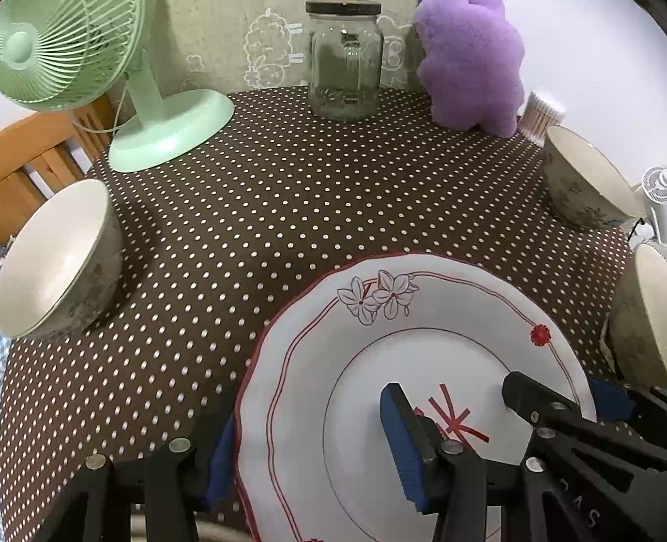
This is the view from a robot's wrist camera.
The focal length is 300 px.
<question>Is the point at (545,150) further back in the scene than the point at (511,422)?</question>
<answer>yes</answer>
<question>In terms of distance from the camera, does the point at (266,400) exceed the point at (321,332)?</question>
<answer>no</answer>
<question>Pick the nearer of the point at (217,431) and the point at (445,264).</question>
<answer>the point at (217,431)</answer>
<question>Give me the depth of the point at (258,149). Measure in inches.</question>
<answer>10.6 inches</answer>
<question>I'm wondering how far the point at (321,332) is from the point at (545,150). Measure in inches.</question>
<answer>10.5 inches</answer>
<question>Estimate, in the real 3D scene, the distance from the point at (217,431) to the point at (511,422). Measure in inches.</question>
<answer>5.3 inches</answer>
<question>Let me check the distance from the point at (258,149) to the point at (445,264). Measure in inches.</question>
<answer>8.4 inches</answer>
